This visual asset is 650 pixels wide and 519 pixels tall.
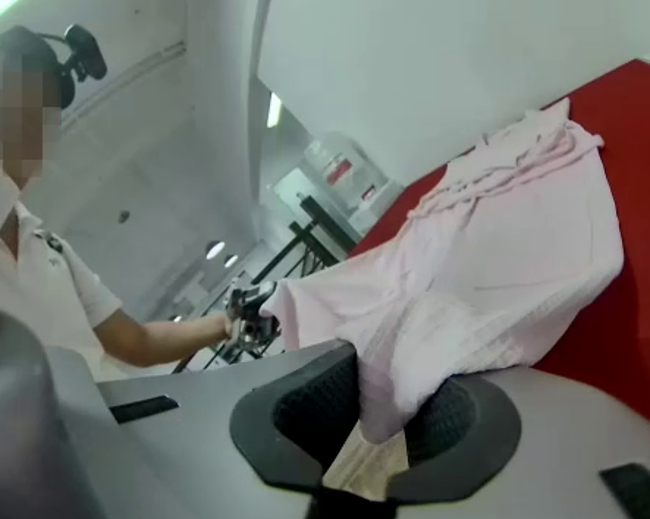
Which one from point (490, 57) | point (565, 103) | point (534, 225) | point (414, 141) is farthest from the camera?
point (414, 141)

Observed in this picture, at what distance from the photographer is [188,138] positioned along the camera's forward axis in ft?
10.546

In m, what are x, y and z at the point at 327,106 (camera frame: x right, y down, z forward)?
(-0.021, -0.902, 1.142)

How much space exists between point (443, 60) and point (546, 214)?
755 millimetres

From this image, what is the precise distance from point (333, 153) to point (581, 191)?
114.9cm

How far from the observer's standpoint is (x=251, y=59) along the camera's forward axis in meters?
1.198

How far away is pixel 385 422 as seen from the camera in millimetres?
94

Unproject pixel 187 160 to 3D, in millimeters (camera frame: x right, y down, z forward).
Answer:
(-2530, -1653, 3575)

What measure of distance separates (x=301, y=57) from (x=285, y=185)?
331.2 centimetres

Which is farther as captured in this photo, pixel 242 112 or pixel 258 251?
pixel 258 251

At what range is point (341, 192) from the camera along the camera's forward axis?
1.250 meters

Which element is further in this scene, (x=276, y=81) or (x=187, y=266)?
(x=187, y=266)

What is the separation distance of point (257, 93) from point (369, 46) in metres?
1.289

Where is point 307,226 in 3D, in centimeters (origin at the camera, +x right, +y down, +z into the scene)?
(-21.5, -38.9, 265.4)

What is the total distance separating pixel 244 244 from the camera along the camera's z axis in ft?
17.447

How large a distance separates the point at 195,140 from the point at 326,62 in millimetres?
3469

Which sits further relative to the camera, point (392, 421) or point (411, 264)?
point (411, 264)

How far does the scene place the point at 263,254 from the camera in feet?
17.104

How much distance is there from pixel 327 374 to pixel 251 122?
244.6cm

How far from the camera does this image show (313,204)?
103.82 inches

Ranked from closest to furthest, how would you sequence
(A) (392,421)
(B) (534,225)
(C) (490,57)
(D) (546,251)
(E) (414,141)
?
(A) (392,421), (D) (546,251), (B) (534,225), (C) (490,57), (E) (414,141)

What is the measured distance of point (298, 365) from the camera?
87mm

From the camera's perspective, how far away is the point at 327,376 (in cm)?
8.3
